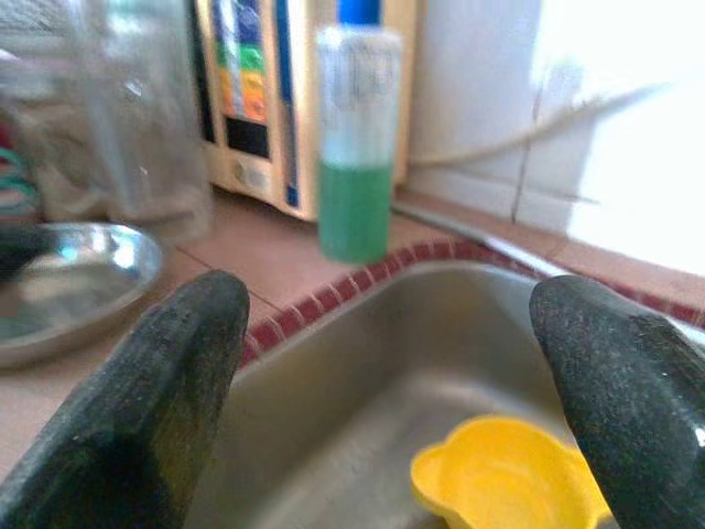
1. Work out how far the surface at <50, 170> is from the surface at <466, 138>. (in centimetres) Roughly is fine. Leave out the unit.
39
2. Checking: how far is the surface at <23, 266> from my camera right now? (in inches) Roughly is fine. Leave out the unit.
13
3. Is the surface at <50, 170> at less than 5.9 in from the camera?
no
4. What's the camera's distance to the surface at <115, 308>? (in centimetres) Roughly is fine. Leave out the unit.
26
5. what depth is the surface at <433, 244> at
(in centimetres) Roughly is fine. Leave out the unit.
41
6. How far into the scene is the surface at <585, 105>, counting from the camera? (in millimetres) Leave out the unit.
374
